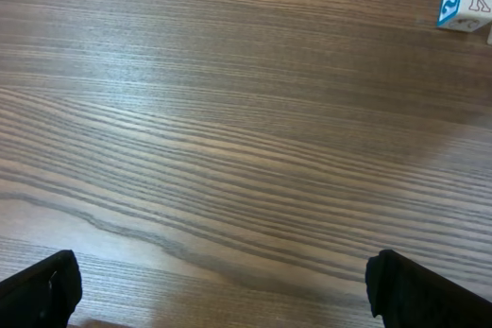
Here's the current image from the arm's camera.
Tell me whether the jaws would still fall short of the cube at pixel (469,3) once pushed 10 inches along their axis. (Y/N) N.
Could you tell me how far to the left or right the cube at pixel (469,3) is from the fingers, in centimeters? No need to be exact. Roughly 20 centimeters right for the cube at pixel (469,3).
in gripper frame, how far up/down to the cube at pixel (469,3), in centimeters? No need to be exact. The TCP, moving up or down in the tool frame to center on the cube at pixel (469,3), needs to go 8 centimeters up.
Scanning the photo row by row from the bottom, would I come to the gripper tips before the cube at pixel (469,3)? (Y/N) Y.
